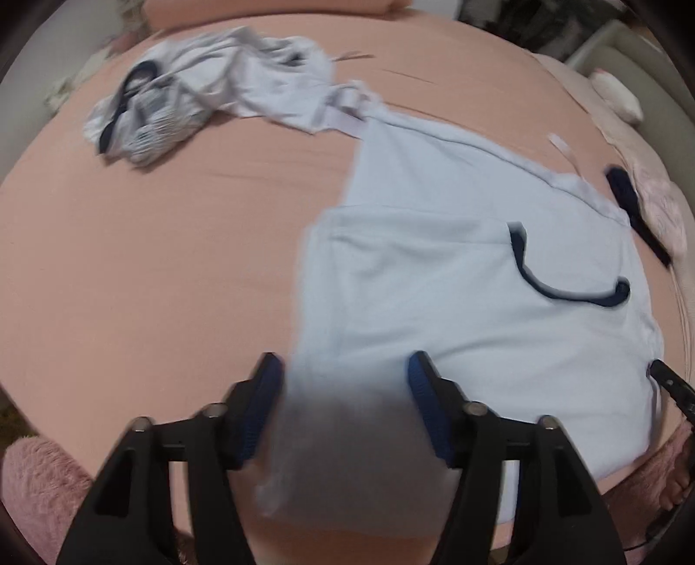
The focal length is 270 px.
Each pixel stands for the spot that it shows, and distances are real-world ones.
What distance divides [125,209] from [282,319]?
189mm

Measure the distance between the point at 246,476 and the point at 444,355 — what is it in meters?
0.135

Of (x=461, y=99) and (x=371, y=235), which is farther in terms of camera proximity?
(x=461, y=99)

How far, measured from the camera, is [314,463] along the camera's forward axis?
121 mm

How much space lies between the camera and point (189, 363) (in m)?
0.144

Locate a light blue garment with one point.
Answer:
(435, 283)

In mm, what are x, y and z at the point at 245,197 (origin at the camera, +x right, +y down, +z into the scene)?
(-74, -71, 188)

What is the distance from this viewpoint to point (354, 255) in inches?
6.32

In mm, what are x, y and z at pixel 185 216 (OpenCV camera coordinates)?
(-123, -57, 179)

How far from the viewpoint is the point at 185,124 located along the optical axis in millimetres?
189

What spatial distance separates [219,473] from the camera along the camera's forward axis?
50 millimetres

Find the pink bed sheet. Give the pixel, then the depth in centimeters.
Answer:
(152, 261), 16.4 centimeters

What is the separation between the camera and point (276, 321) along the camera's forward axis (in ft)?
0.519

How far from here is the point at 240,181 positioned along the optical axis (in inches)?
7.61

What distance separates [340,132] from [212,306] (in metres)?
0.188

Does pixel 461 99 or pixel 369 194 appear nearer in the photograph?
pixel 369 194

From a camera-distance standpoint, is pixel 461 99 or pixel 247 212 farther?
pixel 461 99

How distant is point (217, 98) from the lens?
0.195 m

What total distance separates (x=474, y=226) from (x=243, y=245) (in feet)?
0.532
